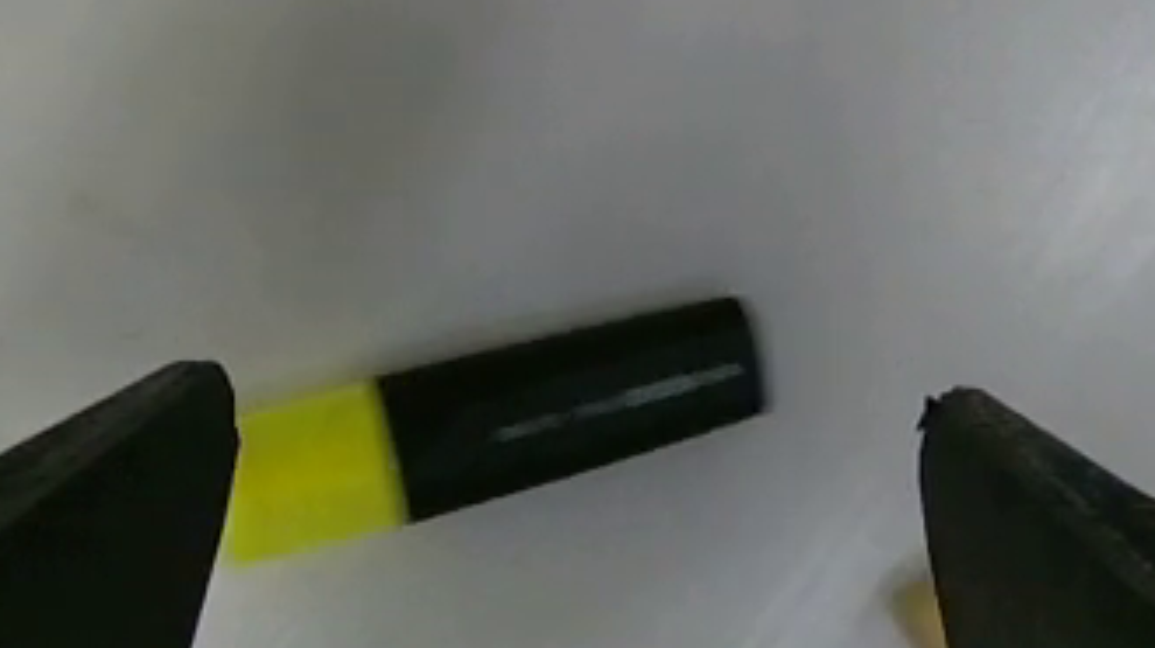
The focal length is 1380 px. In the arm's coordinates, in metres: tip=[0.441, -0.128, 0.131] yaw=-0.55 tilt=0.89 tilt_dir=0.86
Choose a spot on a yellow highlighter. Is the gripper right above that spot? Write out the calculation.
Yellow highlighter: at (488, 429)
Where the gripper would land: (481, 342)
Offset right in the picture ≈ 0.001 m
Offset up in the picture ≈ -0.015 m
Picture right, in the arm's axes = (cos(yaw), sin(yaw)) = (cos(-0.55), sin(-0.55)) = (0.853, -0.523)
Picture up, in the arm's axes = (-sin(yaw), cos(yaw)) = (0.523, 0.853)
Move = offset right × picture right + offset up × picture up = 0.001 × (0.853, -0.523) + (-0.015) × (0.523, 0.853) = (-0.007, -0.013) m
Target = tip + move = (0.441, -0.128) + (-0.007, -0.013) = (0.434, -0.141) m
Length of the move = √((-0.007)² + (-0.013)²) = 0.015 m
Lined up (within 0.02 m)? 0.015 < 0.02, so yes
